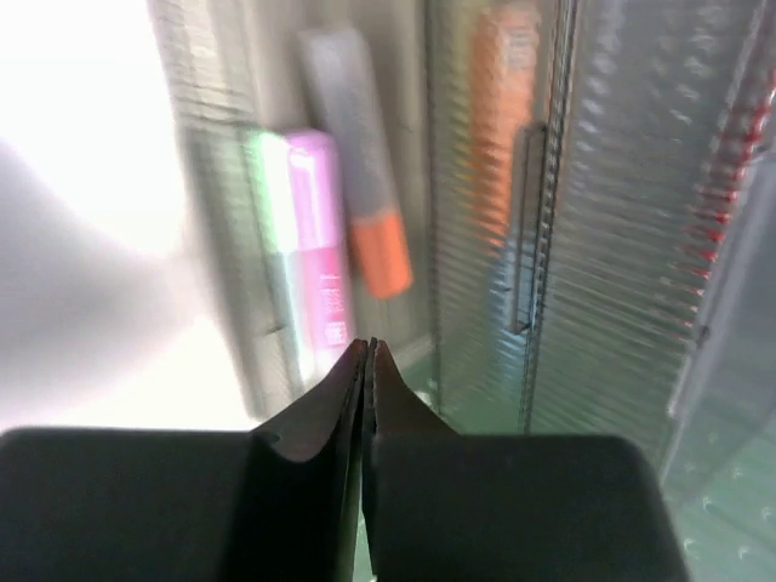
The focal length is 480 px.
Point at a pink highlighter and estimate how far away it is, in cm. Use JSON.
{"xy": [313, 172], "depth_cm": 18.5}
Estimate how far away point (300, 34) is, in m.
0.186
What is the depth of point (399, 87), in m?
0.222
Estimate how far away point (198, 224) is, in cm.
19.1
